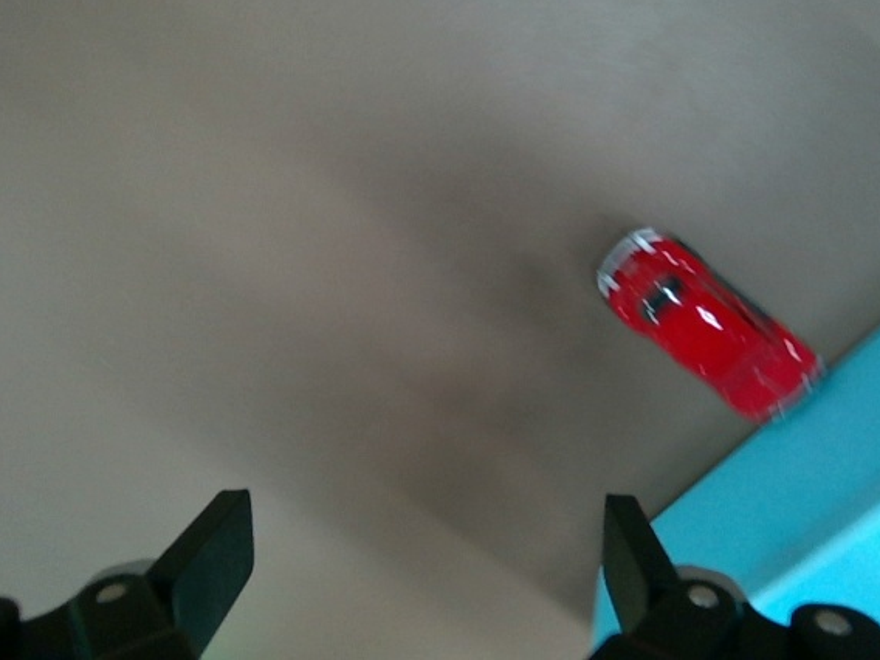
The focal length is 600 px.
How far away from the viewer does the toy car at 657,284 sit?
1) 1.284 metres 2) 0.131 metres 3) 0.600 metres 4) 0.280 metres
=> 4
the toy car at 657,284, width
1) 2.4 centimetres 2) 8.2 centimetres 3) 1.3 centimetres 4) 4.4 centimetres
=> 4
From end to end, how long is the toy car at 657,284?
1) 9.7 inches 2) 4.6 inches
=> 2
